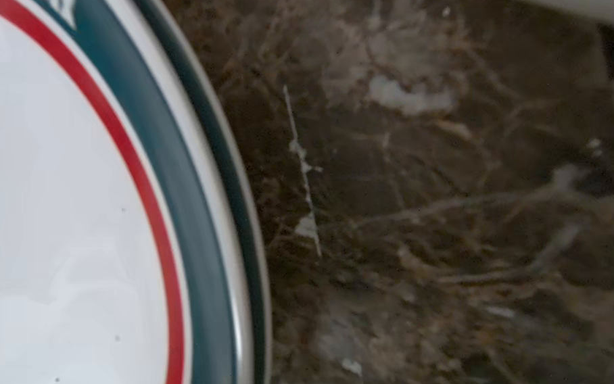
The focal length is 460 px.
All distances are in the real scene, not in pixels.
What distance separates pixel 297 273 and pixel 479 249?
0.124 ft

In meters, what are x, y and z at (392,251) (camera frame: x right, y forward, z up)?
(0.017, 0.096, -0.012)

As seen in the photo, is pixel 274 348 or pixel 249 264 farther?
pixel 274 348

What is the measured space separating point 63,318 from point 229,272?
5.9 centimetres

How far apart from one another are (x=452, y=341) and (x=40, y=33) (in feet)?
0.338

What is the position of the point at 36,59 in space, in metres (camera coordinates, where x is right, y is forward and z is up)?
(-0.057, 0.093, 0.026)

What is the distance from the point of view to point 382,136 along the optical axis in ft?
0.305

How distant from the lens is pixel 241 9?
96mm

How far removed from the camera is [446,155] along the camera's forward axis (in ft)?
0.297

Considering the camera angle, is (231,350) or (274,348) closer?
(231,350)

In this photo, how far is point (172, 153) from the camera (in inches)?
3.11

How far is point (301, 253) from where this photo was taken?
0.101 meters

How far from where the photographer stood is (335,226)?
0.099 metres

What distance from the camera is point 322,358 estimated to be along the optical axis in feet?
0.343

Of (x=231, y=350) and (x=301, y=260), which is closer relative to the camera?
(x=231, y=350)

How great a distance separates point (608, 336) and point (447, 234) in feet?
0.109

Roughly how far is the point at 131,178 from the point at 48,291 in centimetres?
4.3

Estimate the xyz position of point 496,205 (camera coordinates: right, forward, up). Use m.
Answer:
(0.035, 0.090, -0.003)

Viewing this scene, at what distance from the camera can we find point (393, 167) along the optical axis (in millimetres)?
93

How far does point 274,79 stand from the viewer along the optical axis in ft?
0.317

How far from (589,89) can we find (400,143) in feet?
0.103
